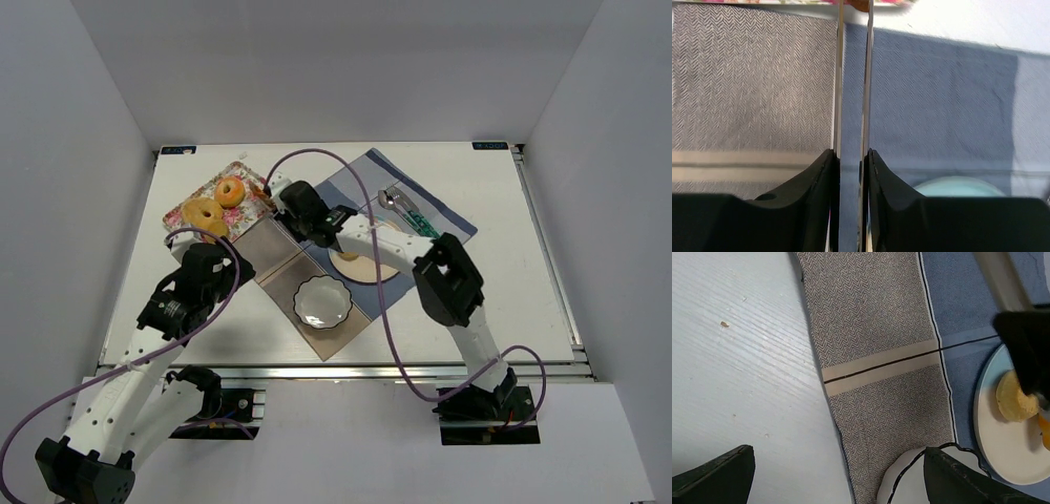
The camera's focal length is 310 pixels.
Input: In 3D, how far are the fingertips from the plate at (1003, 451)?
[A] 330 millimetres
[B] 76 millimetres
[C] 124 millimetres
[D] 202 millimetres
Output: [A]
